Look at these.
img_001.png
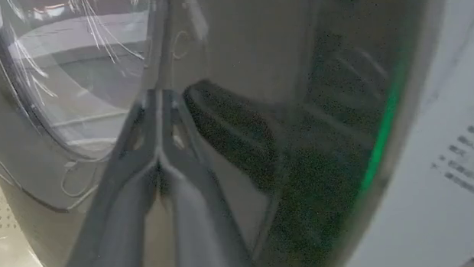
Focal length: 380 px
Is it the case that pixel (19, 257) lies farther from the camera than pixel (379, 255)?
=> Yep.
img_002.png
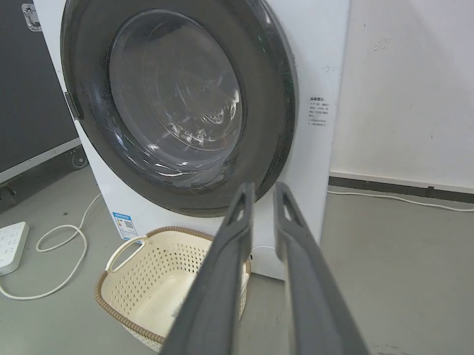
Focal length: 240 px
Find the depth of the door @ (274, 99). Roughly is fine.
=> 36 cm.
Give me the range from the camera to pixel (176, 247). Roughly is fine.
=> 67 cm.
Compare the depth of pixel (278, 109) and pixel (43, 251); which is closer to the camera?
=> Pixel (278, 109).
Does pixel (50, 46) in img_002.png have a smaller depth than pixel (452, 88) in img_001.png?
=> Nope.
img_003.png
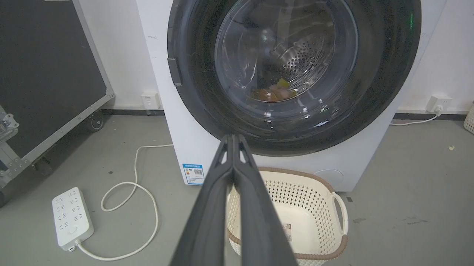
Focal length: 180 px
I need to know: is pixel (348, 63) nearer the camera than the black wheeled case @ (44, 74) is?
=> Yep.
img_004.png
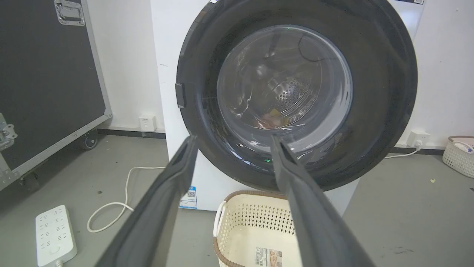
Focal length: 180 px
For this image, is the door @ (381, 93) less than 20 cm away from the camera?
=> Nope.
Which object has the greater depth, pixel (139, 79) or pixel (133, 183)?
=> Pixel (139, 79).
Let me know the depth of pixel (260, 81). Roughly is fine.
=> 49 cm.
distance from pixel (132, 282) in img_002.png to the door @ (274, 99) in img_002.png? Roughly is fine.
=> 55 cm.
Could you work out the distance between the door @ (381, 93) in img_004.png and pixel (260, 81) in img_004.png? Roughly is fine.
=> 28 cm.
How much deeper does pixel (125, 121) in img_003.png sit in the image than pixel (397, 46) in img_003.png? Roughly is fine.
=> 83 cm.
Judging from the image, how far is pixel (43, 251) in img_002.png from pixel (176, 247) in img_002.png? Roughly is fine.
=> 52 cm.
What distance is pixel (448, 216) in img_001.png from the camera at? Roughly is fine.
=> 22 cm.
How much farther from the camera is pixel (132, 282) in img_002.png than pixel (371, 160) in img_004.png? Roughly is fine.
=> 22 cm.
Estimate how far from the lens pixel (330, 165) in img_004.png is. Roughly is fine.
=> 45 cm.
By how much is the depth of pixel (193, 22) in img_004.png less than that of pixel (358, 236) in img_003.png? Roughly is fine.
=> 16 cm.
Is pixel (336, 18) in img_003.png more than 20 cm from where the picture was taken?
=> Yep.
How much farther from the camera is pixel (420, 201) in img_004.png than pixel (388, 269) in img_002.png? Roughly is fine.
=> 12 cm.
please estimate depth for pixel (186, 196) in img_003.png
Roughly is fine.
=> 68 cm.
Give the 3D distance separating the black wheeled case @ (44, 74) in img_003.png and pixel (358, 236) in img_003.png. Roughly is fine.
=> 132 cm.
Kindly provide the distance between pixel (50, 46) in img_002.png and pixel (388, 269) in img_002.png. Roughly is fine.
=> 100 cm.
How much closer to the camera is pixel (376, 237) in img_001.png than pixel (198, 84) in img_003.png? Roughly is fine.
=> 17 cm.
